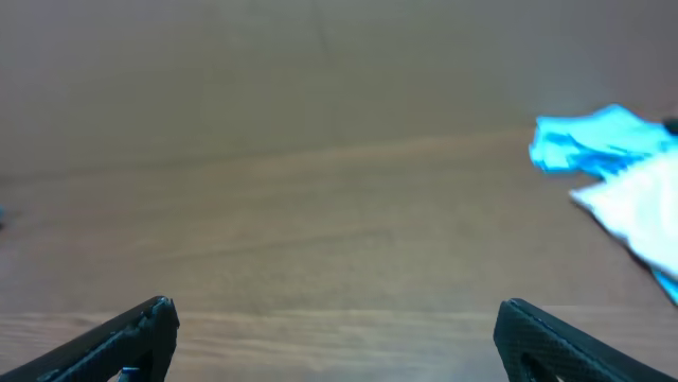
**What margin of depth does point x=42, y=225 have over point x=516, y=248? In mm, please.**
240 mm

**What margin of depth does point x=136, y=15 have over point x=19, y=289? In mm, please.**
135 mm

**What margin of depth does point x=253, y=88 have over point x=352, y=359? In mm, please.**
336 mm

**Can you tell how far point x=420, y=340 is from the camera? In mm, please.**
268 mm

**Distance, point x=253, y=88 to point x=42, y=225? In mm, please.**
423 mm

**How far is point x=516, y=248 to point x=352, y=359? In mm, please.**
191 mm

